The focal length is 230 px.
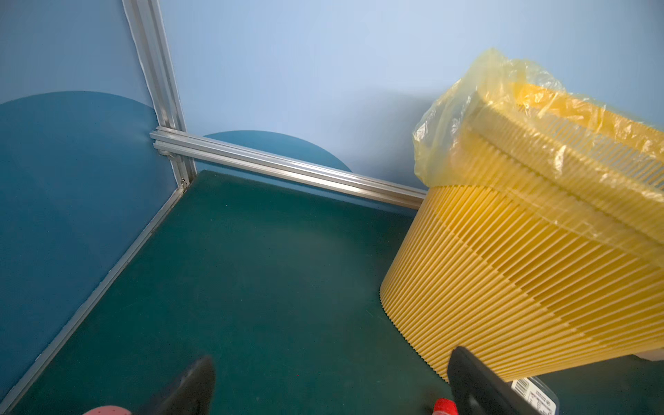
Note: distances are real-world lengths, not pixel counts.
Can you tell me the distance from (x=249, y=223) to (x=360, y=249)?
0.220m

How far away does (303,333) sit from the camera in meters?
0.335

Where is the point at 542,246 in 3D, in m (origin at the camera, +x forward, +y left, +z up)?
(0.182, -0.168, -0.013)

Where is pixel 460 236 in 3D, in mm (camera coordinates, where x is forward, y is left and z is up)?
(234, -134, -8)

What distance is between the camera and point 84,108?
0.946ft

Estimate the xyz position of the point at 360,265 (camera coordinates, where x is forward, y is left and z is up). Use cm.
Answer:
(43.6, -6.2, -6.6)

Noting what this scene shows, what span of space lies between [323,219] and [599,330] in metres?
0.392

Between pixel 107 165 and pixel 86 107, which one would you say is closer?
pixel 86 107

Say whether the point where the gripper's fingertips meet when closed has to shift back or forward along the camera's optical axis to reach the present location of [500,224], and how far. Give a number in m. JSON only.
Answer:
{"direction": "forward", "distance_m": 0.105}

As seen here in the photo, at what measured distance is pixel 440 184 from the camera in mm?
243

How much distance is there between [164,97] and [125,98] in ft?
0.203

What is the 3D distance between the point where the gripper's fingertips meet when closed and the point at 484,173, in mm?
190

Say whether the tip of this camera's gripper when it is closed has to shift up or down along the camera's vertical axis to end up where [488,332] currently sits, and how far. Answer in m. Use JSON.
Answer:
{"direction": "down", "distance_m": 0.053}

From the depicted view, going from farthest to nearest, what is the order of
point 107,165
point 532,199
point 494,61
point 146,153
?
1. point 146,153
2. point 107,165
3. point 494,61
4. point 532,199

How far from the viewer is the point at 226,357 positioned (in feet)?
0.973

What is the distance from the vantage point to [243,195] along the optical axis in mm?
484

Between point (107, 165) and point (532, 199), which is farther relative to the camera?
point (107, 165)

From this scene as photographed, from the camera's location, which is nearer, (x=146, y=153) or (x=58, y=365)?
(x=58, y=365)

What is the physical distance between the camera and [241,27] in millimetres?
338

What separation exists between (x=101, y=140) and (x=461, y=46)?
51.5cm

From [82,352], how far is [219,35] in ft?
1.398

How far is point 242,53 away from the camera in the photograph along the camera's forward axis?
36.2 centimetres

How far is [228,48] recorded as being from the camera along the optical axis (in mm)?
359

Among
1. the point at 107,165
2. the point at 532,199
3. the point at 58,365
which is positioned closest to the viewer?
the point at 532,199

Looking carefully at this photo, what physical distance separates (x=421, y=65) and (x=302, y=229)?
32.0 centimetres

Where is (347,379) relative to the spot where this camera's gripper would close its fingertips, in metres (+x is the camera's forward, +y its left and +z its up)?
(0.216, -0.027, -0.137)

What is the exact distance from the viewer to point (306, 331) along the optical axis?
33.8 centimetres
